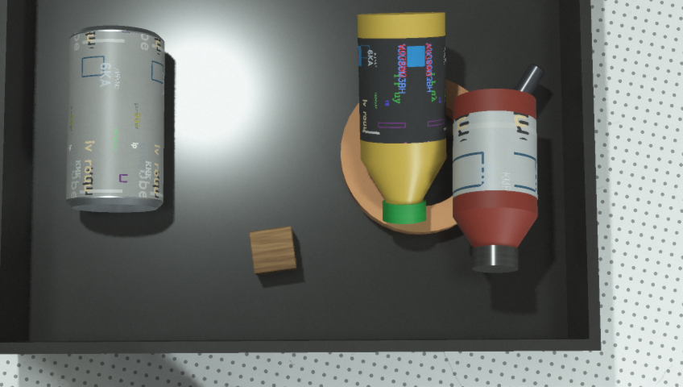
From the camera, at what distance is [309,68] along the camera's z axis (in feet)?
2.81

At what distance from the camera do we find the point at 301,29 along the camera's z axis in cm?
86.0

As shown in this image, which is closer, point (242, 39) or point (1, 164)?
point (1, 164)

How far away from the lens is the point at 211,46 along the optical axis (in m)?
0.86

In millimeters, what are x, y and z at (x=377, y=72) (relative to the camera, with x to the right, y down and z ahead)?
(23, -79, 766)

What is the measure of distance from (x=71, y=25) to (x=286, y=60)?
0.525 ft

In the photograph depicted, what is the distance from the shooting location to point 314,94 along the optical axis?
85.5 cm

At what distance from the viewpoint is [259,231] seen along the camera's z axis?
0.81 meters

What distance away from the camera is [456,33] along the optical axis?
2.823 ft

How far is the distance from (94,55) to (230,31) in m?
0.11

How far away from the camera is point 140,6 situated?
2.829 feet

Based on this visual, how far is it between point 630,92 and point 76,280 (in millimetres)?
424

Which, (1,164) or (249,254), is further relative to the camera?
(249,254)

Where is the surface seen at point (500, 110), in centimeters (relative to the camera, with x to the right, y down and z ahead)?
(10.3, -5.4, 75.9)

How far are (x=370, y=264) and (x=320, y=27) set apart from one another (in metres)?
0.18

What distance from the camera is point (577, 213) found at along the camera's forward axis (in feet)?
2.62

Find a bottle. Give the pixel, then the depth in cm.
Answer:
(494, 174), 74.9 cm
